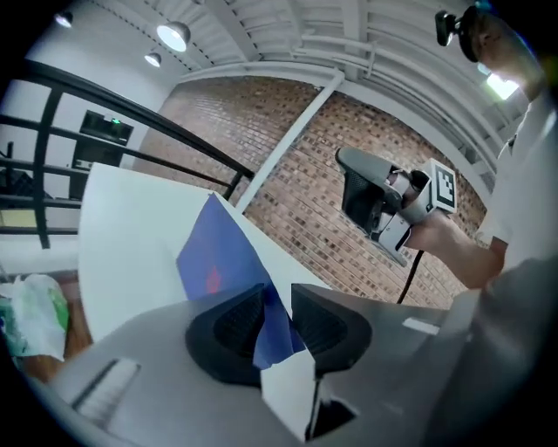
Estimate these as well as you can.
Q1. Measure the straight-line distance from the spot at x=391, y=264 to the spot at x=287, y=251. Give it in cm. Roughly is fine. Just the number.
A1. 100

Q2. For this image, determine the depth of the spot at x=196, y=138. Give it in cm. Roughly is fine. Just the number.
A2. 67

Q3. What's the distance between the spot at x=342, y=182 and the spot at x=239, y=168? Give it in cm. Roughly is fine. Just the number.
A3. 96

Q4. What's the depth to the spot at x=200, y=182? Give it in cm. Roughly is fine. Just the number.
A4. 168

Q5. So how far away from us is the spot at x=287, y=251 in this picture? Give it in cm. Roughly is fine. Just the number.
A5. 128

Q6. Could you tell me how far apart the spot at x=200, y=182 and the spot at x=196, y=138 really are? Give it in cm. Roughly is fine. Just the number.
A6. 119

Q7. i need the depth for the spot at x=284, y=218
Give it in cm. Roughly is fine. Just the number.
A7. 129

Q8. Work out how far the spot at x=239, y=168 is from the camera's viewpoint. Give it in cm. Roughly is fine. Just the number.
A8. 114

